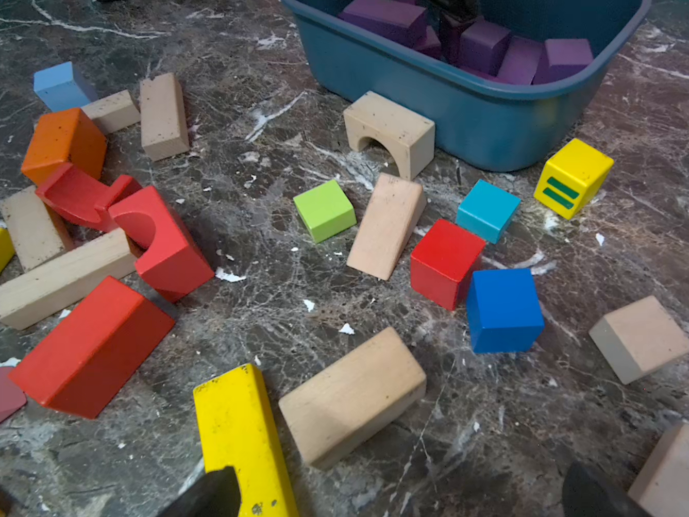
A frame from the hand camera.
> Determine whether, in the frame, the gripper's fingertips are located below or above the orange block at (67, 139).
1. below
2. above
1.
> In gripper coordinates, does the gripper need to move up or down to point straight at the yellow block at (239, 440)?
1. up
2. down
2.
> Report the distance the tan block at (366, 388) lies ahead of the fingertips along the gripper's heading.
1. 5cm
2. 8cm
1.
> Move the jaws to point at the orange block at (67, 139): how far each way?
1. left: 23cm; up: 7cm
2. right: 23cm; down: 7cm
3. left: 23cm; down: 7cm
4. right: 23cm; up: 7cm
1.
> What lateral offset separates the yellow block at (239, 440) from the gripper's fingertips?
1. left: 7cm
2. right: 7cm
1.
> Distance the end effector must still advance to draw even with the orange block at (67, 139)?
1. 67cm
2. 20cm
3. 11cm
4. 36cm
2.
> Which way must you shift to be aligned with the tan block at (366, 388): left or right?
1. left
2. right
1.
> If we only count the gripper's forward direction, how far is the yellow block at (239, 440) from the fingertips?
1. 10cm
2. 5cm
2.
